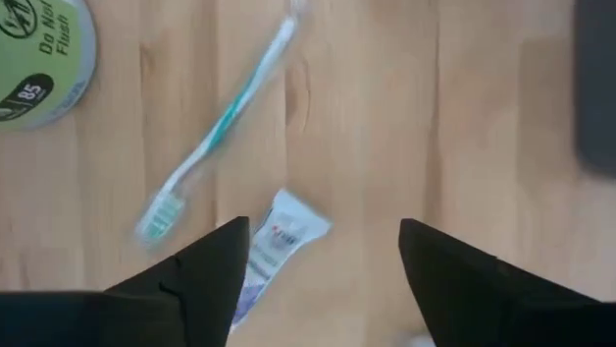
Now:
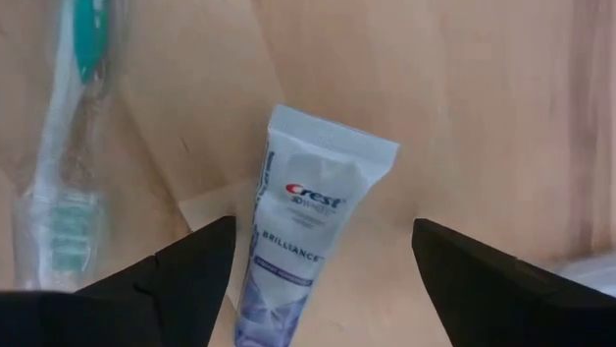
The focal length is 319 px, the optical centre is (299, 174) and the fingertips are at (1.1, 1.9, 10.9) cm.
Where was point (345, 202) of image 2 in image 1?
[297, 241]
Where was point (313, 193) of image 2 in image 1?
[284, 233]
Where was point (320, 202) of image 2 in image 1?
[285, 239]
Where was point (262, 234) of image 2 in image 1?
[254, 246]
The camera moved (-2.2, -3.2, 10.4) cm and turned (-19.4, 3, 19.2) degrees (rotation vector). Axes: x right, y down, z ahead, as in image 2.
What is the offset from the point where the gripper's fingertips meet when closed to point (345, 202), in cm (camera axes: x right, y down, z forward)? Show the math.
Same point in image 1: (297, 241)
Lens distortion: small
Corrected for the turn = (297, 241) rotated by (19.4, -3, -19.2) degrees = (284, 134)
Shift in y = 134 − 202 = -68 px
Pixels from centre = 134 − 174 = -40 px
Depth = (focal length × move down − pixels from centre × move ahead) / shift = (319 × (-3.2) − (-40) × 10.4) / (-68) = (-1020.8 − (-416)) / (-68) = -604.8 / (-68) = 8.9 cm
Right of the camera = (x − centre x) × depth / focal length = (345 − 299) × 8.9 / 319 = 1.3 cm
Down from the camera = (y − centre y) × depth / focal length = (202 − 174) × 8.9 / 319 = 0.8 cm
Offset = (right, down, depth) − fingertips = (1.3, 0.8, 8.9) − (1.1, 1.9, 10.9) = (0.2, -1.1, -2.0) cm
Is that point where the fingertips would close? maybe
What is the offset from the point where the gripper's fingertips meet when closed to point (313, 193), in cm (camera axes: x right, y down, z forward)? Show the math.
Same point in image 1: (284, 233)
Lens distortion: small
Corrected for the turn = (284, 233) rotated by (19.4, -3, -19.2) degrees = (270, 130)
Shift in y = 130 − 193 = -63 px
Pixels from centre = 130 − 174 = -44 px
Depth = (focal length × move down − pixels from centre × move ahead) / shift = (319 × (-3.2) − (-44) × 10.4) / (-63) = (-1020.8 − (-457.6)) / (-63) = -563.2 / (-63) = 8.9 cm
Right of the camera = (x − centre x) × depth / focal length = (313 − 299) × 8.9 / 319 = 0.4 cm
Down from the camera = (y − centre y) × depth / focal length = (193 − 174) × 8.9 / 319 = 0.5 cm
Offset = (right, down, depth) − fingertips = (0.4, 0.5, 8.9) − (1.1, 1.9, 10.9) = (-0.7, -1.4, -2.0) cm
Is that point where the fingertips would close? no
